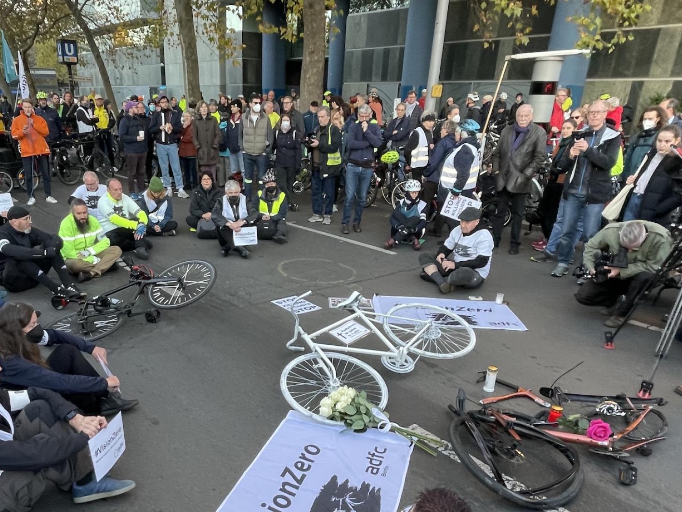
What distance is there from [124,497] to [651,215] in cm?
708

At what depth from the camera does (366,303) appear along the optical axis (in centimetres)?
597

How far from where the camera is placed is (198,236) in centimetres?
993

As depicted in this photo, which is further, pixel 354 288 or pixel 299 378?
pixel 354 288

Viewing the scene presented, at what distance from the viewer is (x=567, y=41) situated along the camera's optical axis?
18879mm

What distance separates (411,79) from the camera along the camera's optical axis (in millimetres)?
23280

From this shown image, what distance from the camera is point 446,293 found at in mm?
7636

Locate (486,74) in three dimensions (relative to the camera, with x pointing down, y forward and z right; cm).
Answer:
(-630, 2242, 502)

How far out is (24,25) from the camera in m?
28.5

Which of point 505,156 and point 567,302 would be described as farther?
point 505,156

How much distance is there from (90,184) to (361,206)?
5.02m

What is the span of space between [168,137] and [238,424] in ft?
31.9

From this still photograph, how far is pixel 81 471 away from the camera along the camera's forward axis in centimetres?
333

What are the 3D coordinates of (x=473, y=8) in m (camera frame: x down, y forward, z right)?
(-8.34, 21.92, 4.37)

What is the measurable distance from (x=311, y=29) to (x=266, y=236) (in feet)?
20.8

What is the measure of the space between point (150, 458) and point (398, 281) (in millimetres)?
4969

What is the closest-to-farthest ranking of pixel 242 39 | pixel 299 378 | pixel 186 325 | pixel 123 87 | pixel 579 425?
1. pixel 579 425
2. pixel 299 378
3. pixel 186 325
4. pixel 242 39
5. pixel 123 87

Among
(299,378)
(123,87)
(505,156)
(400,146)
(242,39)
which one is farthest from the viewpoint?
(123,87)

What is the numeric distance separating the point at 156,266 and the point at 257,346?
3.46 metres

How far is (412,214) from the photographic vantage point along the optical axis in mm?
10046

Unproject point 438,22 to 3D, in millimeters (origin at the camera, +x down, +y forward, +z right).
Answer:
(-4566, 12564, 1819)

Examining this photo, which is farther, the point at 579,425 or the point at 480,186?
the point at 480,186

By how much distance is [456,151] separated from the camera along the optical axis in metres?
9.40
